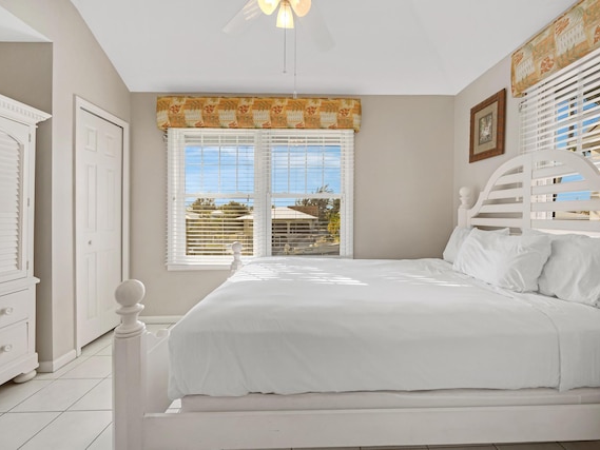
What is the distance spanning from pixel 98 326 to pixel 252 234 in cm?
160

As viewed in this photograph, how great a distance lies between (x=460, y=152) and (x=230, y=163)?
2315 millimetres

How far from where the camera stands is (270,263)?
8.61 feet

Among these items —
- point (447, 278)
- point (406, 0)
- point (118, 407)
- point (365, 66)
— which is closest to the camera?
point (118, 407)

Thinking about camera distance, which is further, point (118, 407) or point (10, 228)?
point (10, 228)

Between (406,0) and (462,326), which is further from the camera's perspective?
(406,0)

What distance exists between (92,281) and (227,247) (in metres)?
1.21

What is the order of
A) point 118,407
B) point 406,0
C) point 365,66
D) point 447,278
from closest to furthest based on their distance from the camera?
point 118,407 < point 447,278 < point 406,0 < point 365,66

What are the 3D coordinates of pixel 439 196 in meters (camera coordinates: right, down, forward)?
(1.44, -0.29, 3.54)

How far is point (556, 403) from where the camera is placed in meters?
1.33

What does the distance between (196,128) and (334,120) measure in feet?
4.53

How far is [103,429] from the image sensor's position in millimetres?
1856

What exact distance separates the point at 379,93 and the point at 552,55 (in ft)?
5.31

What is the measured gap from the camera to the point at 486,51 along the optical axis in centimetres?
269

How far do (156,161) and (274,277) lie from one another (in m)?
2.21

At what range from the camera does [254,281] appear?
1.94 m

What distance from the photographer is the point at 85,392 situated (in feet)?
7.34

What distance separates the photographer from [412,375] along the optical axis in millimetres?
1319

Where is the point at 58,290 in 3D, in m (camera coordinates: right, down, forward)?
(-1.75, 0.47, 2.59)

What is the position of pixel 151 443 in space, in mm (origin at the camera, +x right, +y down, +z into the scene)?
(-549, 808, 1306)

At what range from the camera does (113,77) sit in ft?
10.8

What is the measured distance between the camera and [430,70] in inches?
126

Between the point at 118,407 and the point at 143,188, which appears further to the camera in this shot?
the point at 143,188
